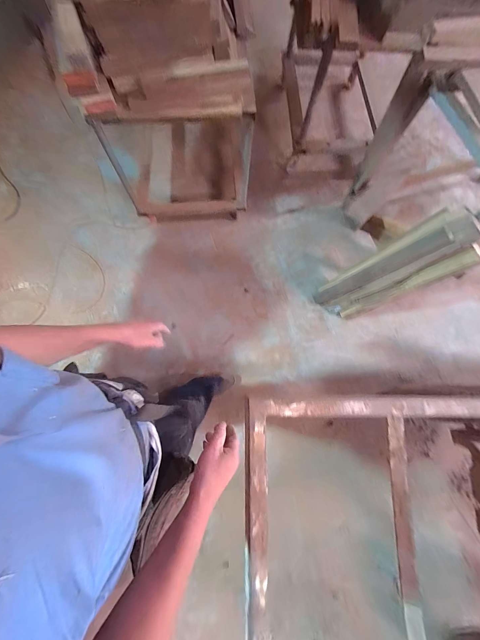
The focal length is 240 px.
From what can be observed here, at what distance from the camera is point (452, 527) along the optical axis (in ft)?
3.855

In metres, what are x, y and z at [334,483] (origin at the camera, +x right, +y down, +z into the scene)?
(0.470, 0.800, 1.270)

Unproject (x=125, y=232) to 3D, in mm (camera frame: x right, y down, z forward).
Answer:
(-719, -557, 1436)

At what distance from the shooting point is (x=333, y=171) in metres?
1.628

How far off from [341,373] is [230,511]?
0.944 metres

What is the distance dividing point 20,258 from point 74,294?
443mm

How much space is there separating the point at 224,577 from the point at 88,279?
1.642m

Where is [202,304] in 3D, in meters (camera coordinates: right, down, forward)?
(-0.226, -0.109, 1.408)

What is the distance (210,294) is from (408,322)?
1.166m

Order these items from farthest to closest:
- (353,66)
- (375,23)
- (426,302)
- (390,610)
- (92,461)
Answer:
(353,66) → (426,302) → (390,610) → (375,23) → (92,461)

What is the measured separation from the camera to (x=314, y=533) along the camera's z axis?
1207mm

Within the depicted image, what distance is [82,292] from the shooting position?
4.650 ft

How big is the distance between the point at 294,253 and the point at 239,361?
2.388ft

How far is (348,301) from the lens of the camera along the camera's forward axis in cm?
129.3

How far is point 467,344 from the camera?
135.3cm

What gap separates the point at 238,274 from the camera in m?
1.441

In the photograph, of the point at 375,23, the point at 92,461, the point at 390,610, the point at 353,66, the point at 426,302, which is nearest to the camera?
the point at 92,461

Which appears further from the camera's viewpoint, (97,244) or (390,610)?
(97,244)

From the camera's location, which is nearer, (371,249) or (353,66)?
(371,249)

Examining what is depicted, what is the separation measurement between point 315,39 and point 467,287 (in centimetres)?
145.4

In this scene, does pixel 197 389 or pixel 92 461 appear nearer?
pixel 92 461

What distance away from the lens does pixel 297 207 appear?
154.6 cm

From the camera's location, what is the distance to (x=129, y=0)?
1.897 ft
